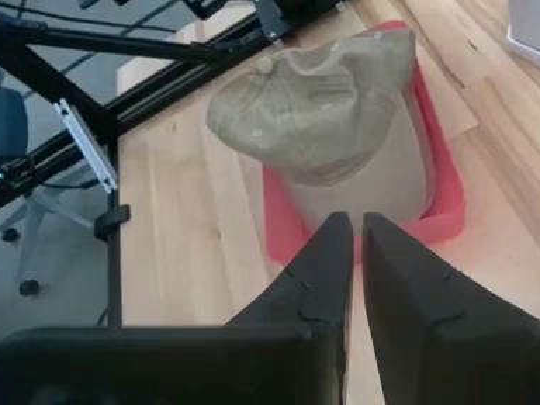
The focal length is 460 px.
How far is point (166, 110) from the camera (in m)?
0.726
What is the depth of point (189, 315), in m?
0.505
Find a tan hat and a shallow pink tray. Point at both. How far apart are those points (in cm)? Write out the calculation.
Tan hat: at (319, 114), depth ~ 39.7 cm
Shallow pink tray: at (438, 227), depth ~ 39.8 cm
Difference across the image ~ 14.2 cm
Depth difference = 39.8 - 39.7 = 0.1 cm
Distance = sqrt(difference across the image**2 + depth difference**2) = sqrt(14.2**2 + 0.1**2) = 14.2 cm
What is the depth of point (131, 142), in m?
0.718
